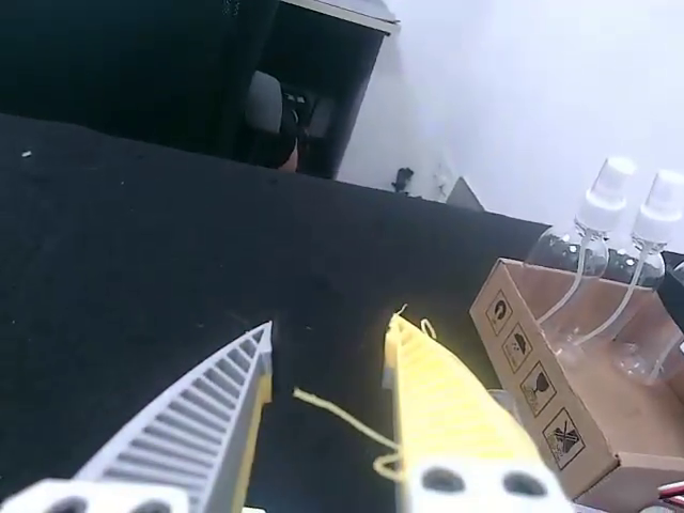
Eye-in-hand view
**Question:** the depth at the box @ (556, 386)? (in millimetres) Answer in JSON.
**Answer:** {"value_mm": 311}

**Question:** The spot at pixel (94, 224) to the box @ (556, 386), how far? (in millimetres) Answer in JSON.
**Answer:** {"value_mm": 354}

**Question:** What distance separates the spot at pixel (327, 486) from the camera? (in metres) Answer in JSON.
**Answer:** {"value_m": 0.257}

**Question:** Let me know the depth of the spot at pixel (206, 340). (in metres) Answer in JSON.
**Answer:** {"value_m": 0.317}

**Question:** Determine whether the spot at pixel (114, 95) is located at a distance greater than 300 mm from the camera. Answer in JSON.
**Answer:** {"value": true}

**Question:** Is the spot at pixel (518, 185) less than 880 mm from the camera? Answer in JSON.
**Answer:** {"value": false}

